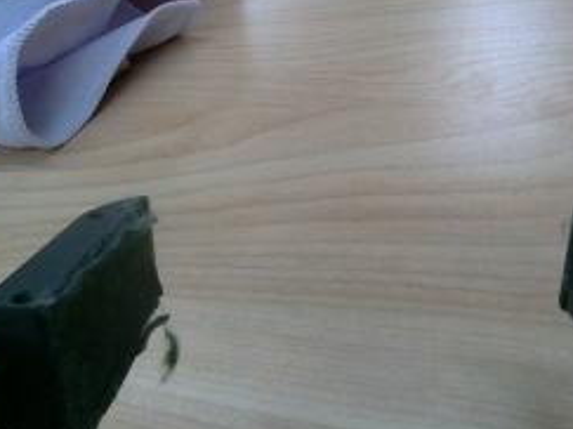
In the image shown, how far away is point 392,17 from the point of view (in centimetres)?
22.9

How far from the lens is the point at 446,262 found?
0.14m

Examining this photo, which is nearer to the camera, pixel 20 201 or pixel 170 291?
pixel 170 291

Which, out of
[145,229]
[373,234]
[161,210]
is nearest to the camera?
[145,229]

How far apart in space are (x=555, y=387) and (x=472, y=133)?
8.8 centimetres

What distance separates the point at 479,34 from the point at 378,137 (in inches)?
2.91

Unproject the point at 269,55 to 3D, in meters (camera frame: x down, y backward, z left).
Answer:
(-0.071, -0.228, 0.007)

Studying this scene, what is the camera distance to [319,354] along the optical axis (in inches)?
5.12

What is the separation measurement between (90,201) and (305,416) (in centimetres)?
11.2

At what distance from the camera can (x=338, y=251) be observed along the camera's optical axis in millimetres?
150

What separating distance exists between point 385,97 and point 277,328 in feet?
0.33

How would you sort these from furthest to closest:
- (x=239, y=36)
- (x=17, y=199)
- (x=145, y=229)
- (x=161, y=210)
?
(x=239, y=36) → (x=17, y=199) → (x=161, y=210) → (x=145, y=229)

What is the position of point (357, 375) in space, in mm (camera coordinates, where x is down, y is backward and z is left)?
(39, -124, -17)

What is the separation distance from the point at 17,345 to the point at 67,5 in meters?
0.18

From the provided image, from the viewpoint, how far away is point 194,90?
0.727ft

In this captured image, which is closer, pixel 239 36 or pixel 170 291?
pixel 170 291

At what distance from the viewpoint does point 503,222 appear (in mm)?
144

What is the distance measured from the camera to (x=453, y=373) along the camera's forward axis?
12.0 cm

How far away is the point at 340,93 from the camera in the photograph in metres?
0.20

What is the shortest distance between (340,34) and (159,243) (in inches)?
5.02

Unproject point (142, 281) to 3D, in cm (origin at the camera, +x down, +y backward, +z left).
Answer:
(1.1, -9.0, 2.5)

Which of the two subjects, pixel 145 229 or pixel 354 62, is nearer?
pixel 145 229

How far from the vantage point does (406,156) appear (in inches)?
6.65
